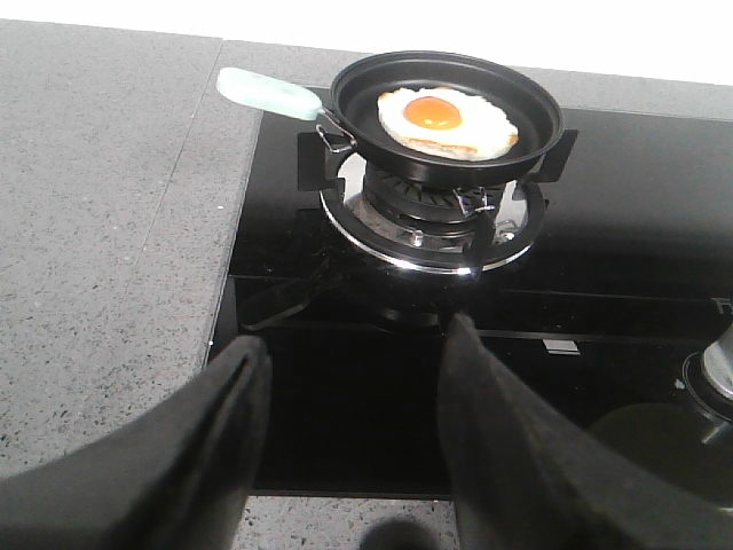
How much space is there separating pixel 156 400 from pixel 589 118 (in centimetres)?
49.9

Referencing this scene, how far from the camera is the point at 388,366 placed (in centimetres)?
33.5

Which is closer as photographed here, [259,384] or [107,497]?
[107,497]

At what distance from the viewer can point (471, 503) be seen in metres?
0.102

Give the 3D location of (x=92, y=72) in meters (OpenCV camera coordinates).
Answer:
(-0.271, -0.174, 0.557)

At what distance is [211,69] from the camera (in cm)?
58.8

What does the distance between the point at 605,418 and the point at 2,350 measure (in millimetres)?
345

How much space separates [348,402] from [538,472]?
0.244 m

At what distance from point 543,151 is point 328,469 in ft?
0.768

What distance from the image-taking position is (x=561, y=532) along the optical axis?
7.1 centimetres

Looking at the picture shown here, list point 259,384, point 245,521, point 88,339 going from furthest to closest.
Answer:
point 88,339, point 245,521, point 259,384

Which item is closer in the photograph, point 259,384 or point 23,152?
point 259,384

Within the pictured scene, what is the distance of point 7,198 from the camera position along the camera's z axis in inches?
16.23

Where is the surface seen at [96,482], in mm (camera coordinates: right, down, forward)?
(-32, 27, 66)

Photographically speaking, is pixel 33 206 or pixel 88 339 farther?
pixel 33 206

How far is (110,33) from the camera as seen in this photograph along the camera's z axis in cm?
62.2

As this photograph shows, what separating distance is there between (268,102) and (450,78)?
18.5cm

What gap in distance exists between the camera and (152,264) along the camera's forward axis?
0.379 metres

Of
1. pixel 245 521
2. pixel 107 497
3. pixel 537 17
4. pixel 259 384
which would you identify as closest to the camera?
pixel 107 497

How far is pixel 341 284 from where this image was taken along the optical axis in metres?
0.379

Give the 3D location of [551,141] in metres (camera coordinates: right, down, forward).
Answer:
(0.123, -0.072, 0.378)

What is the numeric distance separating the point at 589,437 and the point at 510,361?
0.272 meters

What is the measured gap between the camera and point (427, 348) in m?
0.347
